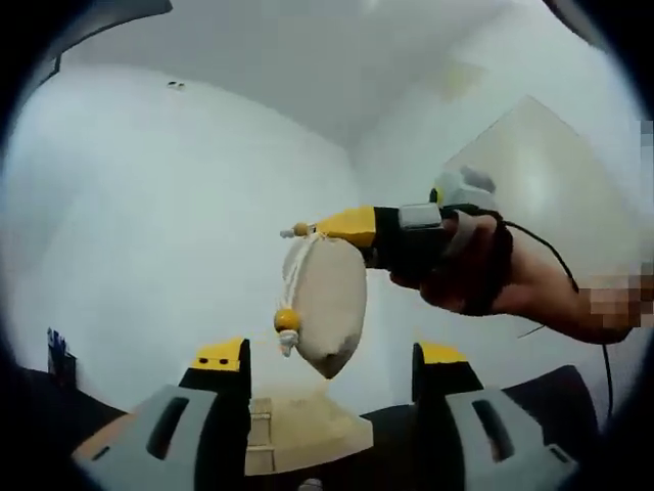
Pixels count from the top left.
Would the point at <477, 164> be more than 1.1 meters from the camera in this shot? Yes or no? No.
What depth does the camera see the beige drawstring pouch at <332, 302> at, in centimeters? Approximately 12.1 centimeters.
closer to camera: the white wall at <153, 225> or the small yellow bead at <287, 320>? The small yellow bead.
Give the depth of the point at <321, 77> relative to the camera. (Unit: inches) Approximately 43.8 inches.
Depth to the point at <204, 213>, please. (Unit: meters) Approximately 0.642 meters.
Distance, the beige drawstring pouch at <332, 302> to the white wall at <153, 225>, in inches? Approximately 26.5 inches.
